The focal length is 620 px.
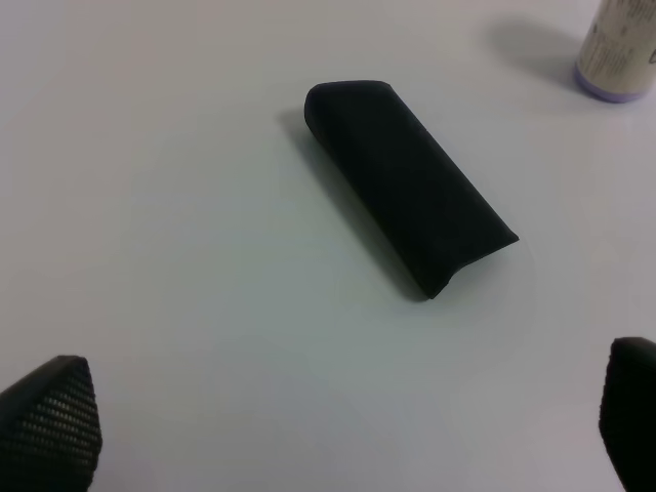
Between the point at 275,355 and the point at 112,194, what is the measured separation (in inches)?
6.69

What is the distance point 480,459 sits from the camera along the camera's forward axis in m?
0.344

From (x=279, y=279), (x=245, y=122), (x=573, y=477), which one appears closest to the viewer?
(x=573, y=477)

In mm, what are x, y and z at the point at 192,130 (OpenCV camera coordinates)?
(-105, -88, 475)

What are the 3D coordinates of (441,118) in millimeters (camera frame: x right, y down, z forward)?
(86, -101, 490)

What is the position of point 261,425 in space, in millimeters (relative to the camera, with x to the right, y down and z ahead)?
(-39, 100, 352)

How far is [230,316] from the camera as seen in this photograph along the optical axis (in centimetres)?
39.0

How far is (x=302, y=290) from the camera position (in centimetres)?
40.1

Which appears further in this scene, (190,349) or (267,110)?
(267,110)

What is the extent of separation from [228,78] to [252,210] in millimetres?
136

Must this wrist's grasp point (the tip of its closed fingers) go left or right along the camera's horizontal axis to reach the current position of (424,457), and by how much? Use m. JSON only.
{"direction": "right", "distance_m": 0.048}

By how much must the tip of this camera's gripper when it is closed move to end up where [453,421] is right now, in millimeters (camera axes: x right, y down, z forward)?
(66, 71, 235)

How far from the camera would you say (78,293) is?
1.299 feet

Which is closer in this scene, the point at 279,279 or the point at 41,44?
the point at 279,279

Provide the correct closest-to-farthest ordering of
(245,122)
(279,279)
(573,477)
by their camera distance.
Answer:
(573,477) → (279,279) → (245,122)

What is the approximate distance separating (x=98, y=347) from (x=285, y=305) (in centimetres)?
11.4

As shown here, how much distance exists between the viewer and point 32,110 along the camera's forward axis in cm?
48.3

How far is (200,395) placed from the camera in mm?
361

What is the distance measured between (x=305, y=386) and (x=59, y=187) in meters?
0.228

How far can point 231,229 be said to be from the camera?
426mm

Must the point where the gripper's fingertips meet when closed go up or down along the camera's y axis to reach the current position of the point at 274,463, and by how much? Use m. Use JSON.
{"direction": "down", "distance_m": 0.089}

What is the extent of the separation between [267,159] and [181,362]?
0.166 metres

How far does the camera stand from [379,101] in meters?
0.453

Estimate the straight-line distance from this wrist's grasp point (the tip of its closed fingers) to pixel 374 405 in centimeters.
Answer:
24.9

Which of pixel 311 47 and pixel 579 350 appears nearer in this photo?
pixel 579 350

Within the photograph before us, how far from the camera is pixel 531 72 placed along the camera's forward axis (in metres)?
0.521

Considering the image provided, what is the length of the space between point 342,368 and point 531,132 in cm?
24.4
